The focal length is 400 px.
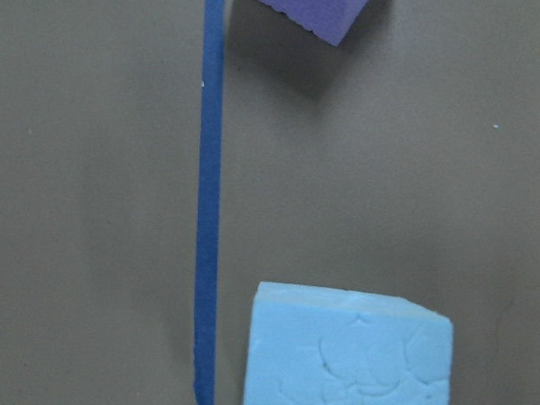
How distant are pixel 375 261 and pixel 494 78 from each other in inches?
4.06

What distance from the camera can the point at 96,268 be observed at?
18.4cm

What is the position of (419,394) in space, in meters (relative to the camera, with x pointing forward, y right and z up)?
(0.119, 0.044, -0.056)

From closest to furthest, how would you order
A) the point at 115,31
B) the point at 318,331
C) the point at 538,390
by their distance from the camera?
the point at 318,331 → the point at 538,390 → the point at 115,31

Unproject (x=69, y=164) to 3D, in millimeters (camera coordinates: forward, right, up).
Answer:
(189, -94, 18)

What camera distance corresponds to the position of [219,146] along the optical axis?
188 millimetres

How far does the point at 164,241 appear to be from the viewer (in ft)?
0.604

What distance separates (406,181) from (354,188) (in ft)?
0.078

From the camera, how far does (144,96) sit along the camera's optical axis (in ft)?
0.628

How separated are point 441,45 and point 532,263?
0.109 metres

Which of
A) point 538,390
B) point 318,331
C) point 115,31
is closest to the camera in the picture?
point 318,331

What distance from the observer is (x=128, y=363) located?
179 millimetres

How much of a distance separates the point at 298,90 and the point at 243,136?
34mm

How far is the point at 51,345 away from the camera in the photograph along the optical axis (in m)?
0.180

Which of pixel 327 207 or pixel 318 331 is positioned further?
pixel 327 207

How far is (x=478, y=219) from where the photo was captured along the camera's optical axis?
0.597 feet

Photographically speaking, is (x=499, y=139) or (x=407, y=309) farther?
(x=499, y=139)

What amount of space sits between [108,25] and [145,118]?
5.1 centimetres

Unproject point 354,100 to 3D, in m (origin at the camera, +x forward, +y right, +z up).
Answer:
(0.189, 0.040, 0.048)

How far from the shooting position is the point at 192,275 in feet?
0.598

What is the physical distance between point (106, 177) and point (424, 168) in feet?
0.483

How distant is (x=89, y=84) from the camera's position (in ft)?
0.632

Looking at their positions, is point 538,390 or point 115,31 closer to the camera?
point 538,390
